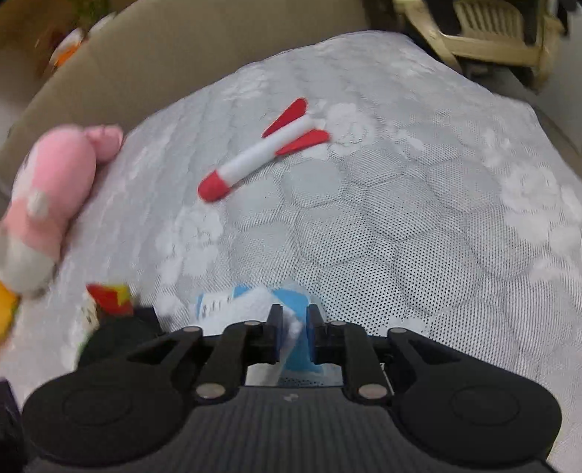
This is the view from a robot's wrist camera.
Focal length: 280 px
Which one is closer to the lens, the spot at <296, 61> or the spot at <501, 338>, in this image?
spot at <501, 338>

From the camera, how far is the spot at <347, 330>? I need it in cm. Roughly is fine. Leave out the unit.
9

is the spot at <232, 337> behind the spot at <113, 174> depth-wise
Write 1 for yes and 0 for no.
0

